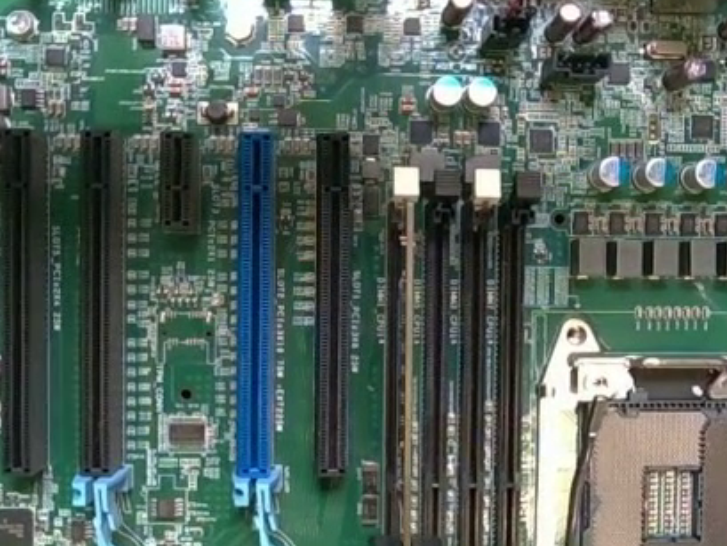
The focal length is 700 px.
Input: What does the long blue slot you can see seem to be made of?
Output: It seems to be made of plastic.
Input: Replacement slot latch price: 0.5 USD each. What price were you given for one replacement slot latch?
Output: One replacement slot latch costs 0.5 USD.
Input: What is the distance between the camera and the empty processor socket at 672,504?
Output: It's roughly 19.5 centimeters from the lens.
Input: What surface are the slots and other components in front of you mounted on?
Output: A green circuit board
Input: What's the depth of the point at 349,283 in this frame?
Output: Around 19.1 centimeters.
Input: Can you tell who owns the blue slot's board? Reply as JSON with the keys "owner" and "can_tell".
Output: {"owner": null, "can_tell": false}
